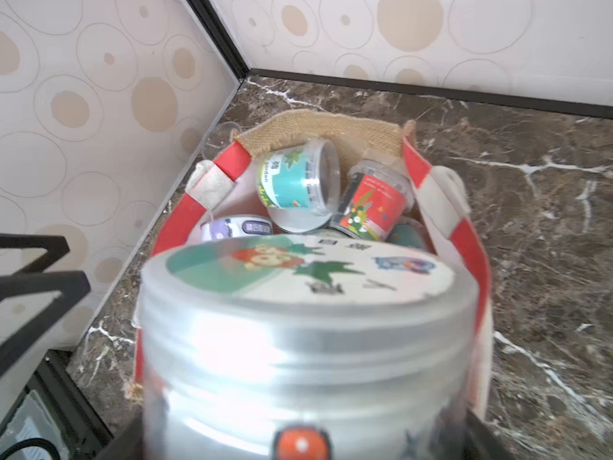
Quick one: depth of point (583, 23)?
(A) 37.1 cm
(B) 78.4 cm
A
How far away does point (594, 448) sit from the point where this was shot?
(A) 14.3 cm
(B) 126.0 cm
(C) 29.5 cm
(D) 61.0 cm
C
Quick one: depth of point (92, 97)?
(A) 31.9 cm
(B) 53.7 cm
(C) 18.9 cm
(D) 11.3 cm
B
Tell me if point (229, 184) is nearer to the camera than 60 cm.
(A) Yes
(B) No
A
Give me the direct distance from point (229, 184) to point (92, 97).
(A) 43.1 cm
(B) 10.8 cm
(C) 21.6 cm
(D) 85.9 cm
A
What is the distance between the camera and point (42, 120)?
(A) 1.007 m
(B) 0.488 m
B
